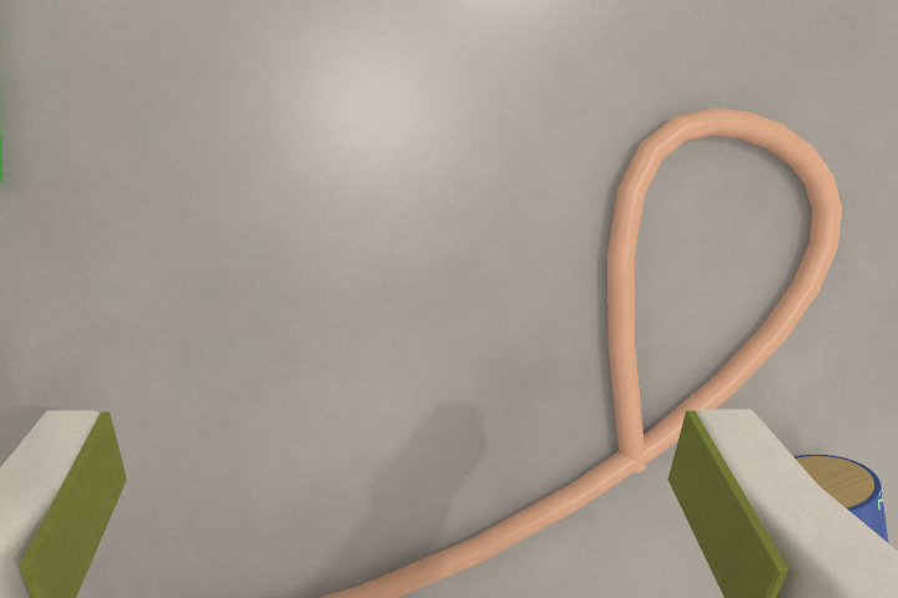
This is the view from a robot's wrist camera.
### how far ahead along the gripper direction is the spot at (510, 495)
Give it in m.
Looks like 0.042 m.

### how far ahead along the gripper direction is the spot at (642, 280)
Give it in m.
Looks like 0.064 m.

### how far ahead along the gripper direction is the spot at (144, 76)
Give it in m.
Looks like 0.057 m.

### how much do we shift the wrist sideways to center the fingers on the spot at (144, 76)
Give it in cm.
Something like 5.1 cm left.

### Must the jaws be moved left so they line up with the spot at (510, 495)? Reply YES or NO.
NO

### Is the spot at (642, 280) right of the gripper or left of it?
Right, judging by the image.

